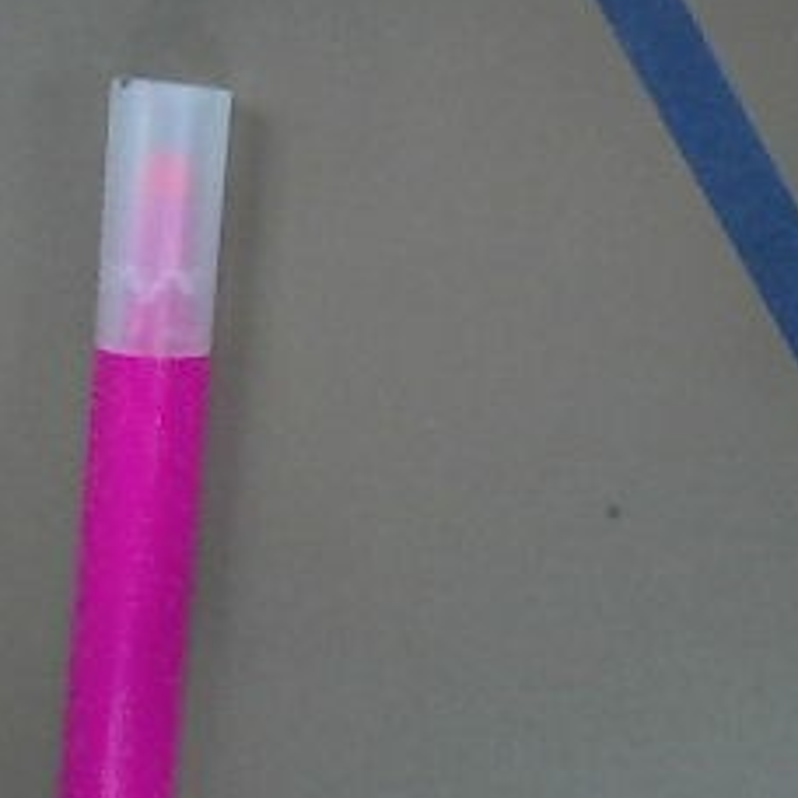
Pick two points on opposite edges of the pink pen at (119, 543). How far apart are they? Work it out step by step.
Actual span ≈ 1.5 cm
Endpoints: (81, 540), (192, 549)
Span in pixels = √((192 − 81)² + (549 − 540)²) = 111 px
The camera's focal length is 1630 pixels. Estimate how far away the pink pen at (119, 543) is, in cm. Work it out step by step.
Depth = focal length × actual span ÷ span in pixels = 1630 × 1.5 ÷ 111 = 22.0 cm
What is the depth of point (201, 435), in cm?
21.6
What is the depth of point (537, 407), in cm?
21.9
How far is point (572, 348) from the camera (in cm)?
21.7
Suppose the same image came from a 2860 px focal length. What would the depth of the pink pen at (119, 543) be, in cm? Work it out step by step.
Depth = focal length × actual span ÷ span in pixels = 2860 × 1.5 ÷ 111 = 38.6 cm
